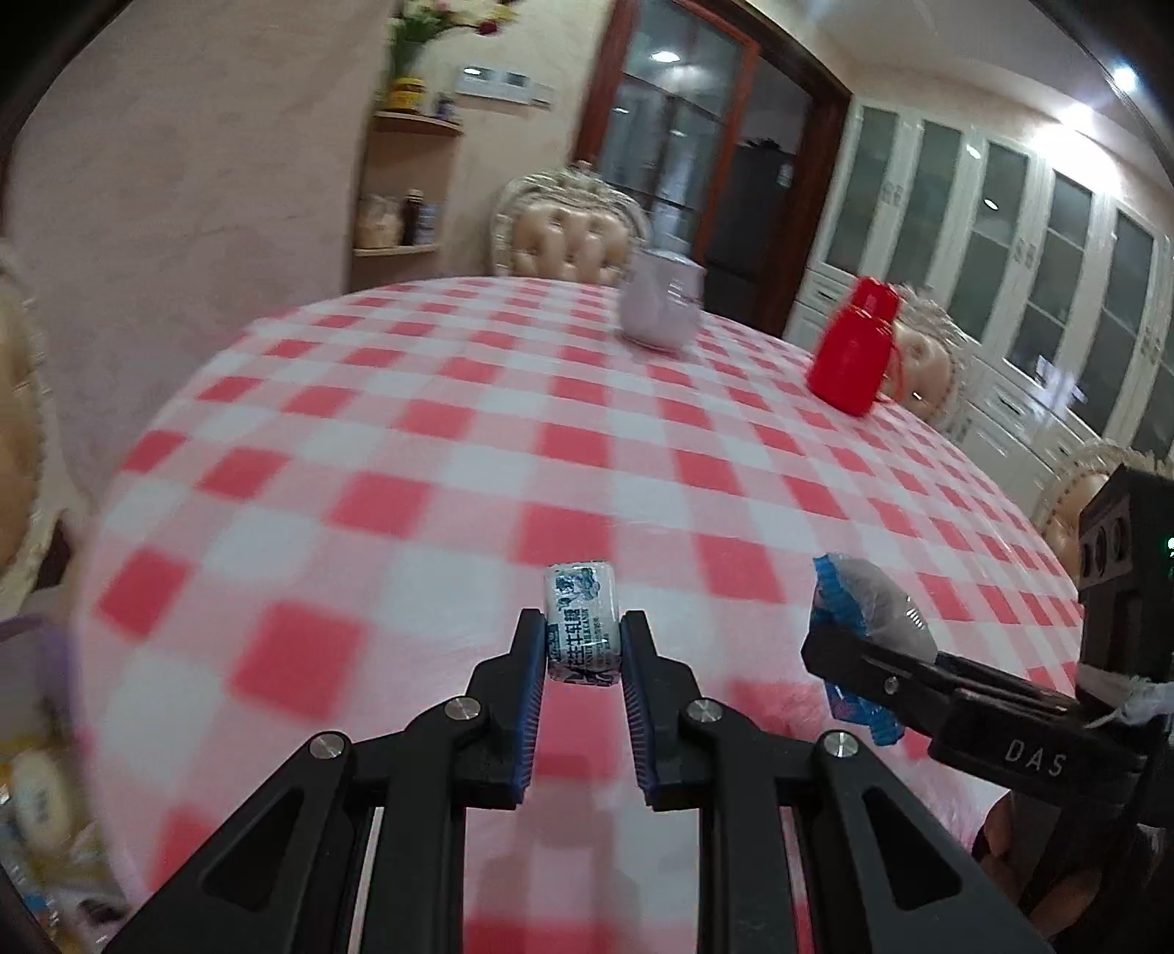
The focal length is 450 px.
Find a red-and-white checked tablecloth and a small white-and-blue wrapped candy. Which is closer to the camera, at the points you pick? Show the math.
Red-and-white checked tablecloth: at (456, 454), depth ≈ 30.2 cm
Small white-and-blue wrapped candy: at (581, 623), depth ≈ 10.6 cm
Depths: 10.6 < 30.2
Closer: small white-and-blue wrapped candy
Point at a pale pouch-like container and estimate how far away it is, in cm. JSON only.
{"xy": [660, 304], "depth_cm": 56.0}
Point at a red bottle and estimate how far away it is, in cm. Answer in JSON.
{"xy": [854, 346], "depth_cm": 58.6}
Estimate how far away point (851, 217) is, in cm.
163.0
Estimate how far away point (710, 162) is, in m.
1.502
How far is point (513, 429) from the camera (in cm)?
34.6
